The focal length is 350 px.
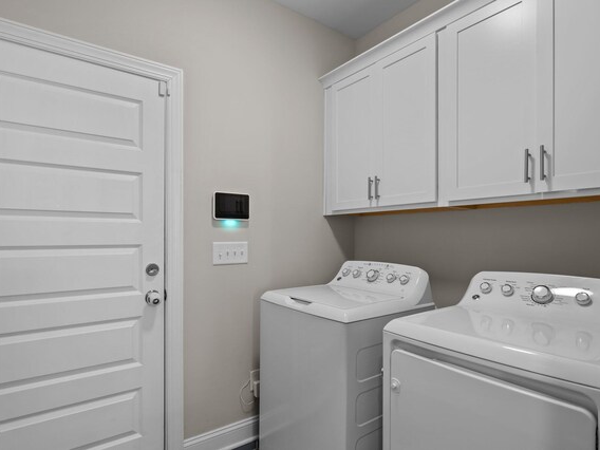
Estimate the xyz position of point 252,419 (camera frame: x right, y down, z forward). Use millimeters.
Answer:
(-276, 1146, 2065)

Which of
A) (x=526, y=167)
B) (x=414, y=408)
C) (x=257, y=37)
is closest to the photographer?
(x=414, y=408)

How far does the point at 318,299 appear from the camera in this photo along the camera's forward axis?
1668 mm

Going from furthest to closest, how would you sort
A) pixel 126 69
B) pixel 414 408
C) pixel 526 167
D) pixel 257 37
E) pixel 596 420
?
pixel 257 37 > pixel 126 69 > pixel 526 167 > pixel 414 408 > pixel 596 420

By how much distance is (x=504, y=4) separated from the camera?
146cm

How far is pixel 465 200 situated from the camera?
5.26 ft

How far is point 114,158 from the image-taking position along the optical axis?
162 cm

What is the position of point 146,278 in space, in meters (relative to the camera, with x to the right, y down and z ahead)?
(-0.75, 0.26, 1.71)

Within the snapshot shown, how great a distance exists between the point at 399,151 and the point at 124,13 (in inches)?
59.6

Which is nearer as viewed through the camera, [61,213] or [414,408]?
[414,408]

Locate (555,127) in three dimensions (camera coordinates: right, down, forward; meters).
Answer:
(0.96, -0.37, 1.32)

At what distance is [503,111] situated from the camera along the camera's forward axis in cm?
147

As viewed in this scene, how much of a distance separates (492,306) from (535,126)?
73 centimetres

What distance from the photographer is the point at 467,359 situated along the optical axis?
1.05m

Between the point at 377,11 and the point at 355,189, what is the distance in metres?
1.15

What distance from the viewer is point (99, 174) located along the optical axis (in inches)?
62.8

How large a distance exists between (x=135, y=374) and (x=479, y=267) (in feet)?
5.94

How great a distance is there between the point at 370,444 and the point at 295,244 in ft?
3.81

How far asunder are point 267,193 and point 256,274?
0.49 metres

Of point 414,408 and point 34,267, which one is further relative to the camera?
point 34,267

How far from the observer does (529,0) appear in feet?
4.54

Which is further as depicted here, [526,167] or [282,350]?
[282,350]

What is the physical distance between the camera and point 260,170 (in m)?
2.10
